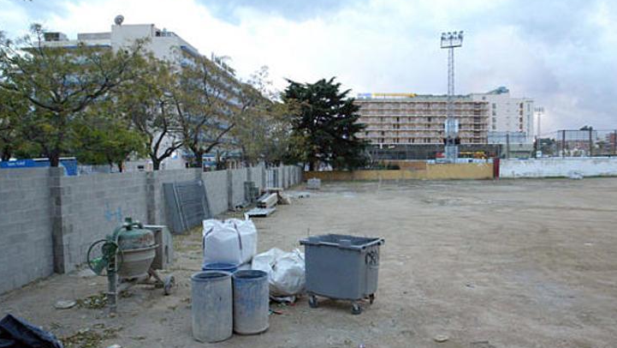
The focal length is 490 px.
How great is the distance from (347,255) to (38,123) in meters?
12.4

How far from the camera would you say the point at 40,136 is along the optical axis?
15.2m

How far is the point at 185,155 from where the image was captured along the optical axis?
4243cm

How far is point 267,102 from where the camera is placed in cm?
2822

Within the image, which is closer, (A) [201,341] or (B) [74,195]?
(A) [201,341]

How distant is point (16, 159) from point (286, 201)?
21.6 metres

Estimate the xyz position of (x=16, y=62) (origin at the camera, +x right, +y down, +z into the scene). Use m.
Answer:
(-8.43, -3.22, 14.29)

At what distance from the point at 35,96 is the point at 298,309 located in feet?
41.6

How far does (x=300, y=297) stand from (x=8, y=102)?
462 inches

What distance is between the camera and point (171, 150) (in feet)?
68.4

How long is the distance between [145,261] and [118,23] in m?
66.5

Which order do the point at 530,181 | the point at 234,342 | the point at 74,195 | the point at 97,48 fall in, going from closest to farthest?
the point at 234,342 → the point at 74,195 → the point at 97,48 → the point at 530,181

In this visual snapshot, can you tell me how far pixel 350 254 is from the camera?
5833 mm

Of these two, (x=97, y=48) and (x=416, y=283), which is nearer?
(x=416, y=283)

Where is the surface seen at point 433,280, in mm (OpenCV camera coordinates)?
(1981, 1690, 7638)

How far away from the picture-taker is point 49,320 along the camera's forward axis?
18.8 ft

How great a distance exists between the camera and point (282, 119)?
33.5m

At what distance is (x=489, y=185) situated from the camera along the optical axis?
1396 inches

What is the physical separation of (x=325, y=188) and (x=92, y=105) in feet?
73.0

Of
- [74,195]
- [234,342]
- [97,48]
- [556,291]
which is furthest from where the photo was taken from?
[97,48]

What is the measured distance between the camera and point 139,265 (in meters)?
6.24

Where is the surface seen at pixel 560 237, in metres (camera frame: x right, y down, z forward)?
(6.25, 1.56, 11.90)

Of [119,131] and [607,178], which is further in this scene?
[607,178]
